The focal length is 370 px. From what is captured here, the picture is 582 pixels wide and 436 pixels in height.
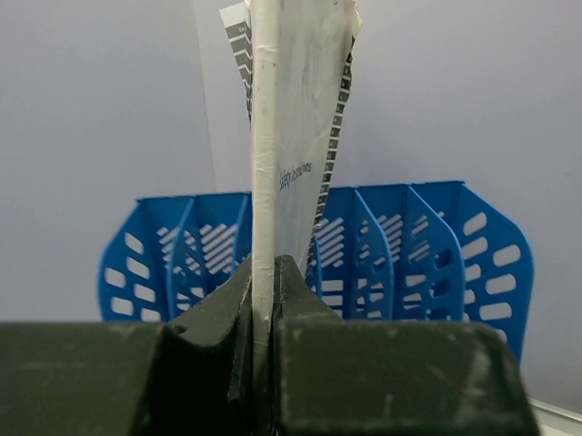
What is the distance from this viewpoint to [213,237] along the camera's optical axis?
37.8cm

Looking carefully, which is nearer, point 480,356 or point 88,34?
point 480,356

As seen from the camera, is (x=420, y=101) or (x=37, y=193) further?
(x=420, y=101)

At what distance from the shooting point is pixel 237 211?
1.200ft

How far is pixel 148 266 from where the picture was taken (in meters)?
0.346

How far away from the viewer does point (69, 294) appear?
45.3 centimetres

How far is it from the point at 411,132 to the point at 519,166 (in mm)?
128

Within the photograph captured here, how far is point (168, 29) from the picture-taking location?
1.687 feet

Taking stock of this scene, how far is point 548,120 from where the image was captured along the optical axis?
400 millimetres

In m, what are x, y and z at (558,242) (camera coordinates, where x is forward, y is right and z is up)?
(0.440, 0.317, -0.029)

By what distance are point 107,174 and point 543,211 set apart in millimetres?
536

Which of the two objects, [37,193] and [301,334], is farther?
[37,193]

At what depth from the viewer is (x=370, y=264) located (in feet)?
1.040

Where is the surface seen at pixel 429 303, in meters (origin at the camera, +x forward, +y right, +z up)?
(0.323, 0.120, -0.074)

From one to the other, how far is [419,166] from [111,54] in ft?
1.349

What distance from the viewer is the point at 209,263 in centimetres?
39.1

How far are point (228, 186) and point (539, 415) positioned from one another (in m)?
0.552
